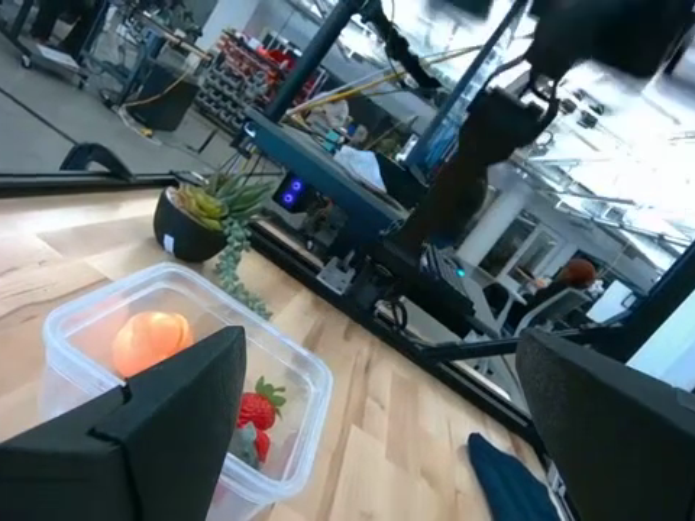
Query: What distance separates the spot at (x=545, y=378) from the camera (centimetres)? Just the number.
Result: 9.5
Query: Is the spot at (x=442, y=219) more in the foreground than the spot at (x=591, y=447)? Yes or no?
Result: no
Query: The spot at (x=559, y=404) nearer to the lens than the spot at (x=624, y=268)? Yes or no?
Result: yes
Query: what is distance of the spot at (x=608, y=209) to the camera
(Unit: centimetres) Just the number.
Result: 412.2
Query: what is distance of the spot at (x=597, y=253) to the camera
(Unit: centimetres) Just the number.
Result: 420.3
